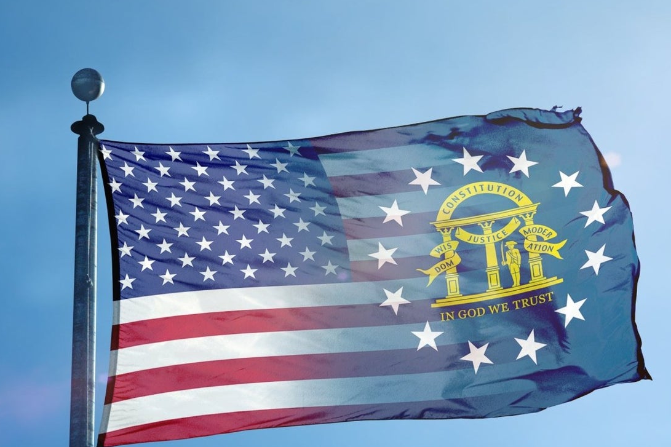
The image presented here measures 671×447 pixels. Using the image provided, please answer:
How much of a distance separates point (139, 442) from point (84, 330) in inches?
56.4

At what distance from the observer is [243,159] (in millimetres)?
13734

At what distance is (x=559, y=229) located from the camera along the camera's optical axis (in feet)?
45.5

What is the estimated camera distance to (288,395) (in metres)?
12.1

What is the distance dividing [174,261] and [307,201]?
81.6 inches

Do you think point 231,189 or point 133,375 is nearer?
point 133,375

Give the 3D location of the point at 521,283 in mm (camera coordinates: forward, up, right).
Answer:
(13472, -750, 2322)

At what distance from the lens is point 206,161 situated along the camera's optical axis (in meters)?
13.4

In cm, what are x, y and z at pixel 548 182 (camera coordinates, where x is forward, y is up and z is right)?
(1419, 54, 279)

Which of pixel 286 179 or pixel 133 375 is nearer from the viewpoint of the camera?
pixel 133 375

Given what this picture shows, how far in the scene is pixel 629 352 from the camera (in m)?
13.1

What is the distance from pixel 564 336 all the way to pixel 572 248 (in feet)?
4.03

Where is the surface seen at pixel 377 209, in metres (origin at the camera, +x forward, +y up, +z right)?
(14.02, 0.17, 0.55)

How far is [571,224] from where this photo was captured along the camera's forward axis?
45.7 ft

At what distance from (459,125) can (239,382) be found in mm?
4860

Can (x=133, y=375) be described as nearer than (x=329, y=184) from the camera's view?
Yes

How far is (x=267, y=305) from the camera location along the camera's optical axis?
41.8ft

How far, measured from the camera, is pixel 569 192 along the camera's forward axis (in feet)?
46.4

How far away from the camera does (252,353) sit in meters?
12.4

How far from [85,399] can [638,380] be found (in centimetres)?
663

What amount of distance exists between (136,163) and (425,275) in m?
3.81
